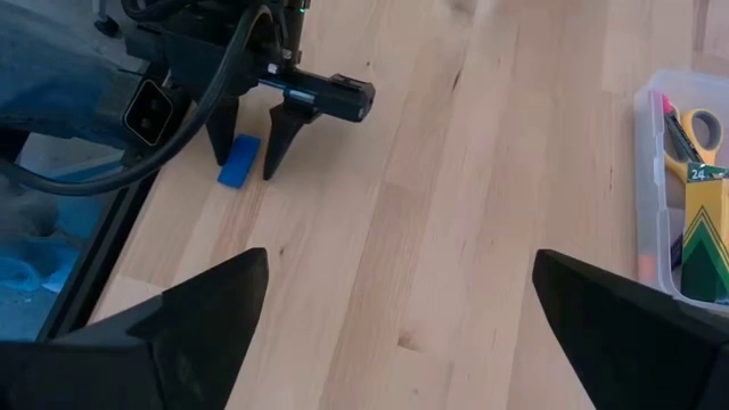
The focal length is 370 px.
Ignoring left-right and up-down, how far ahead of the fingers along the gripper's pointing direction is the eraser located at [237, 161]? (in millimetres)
222

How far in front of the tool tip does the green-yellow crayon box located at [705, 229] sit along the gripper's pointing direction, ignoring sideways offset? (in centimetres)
17.3

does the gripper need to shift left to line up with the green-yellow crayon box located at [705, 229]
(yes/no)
no

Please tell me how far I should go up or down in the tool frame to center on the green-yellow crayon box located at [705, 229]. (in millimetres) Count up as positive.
-66

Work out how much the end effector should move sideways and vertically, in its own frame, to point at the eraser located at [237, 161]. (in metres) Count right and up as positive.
-0.122, -0.022

